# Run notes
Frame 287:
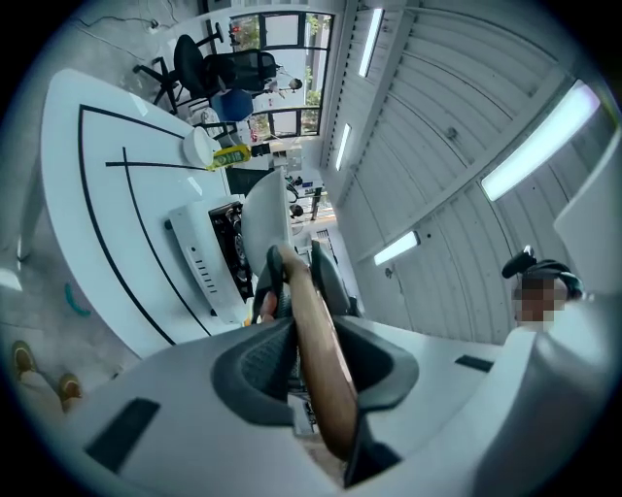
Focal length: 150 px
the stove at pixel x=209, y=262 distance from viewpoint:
0.222m
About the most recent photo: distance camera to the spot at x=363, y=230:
3.585m
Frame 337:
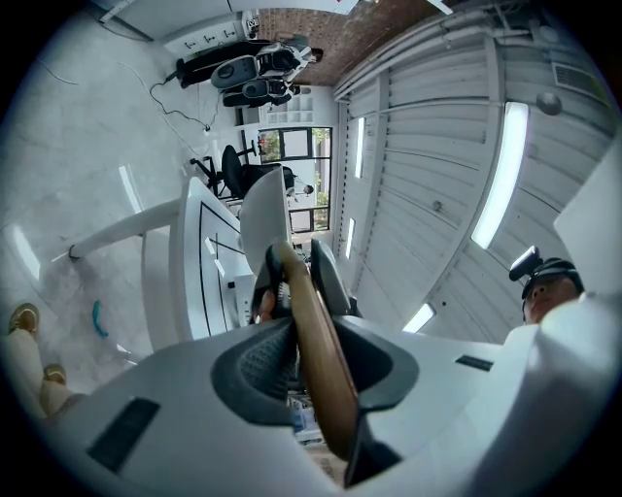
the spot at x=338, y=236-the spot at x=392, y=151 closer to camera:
the spot at x=392, y=151
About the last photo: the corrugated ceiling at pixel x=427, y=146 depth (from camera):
1.425m
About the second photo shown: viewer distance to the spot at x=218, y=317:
0.283m
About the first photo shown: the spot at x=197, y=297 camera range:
0.248m
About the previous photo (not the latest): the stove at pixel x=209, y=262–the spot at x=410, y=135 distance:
2.617m
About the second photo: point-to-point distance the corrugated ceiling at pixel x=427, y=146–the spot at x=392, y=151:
0.790m
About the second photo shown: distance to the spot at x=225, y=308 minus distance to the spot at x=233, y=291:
-0.062m
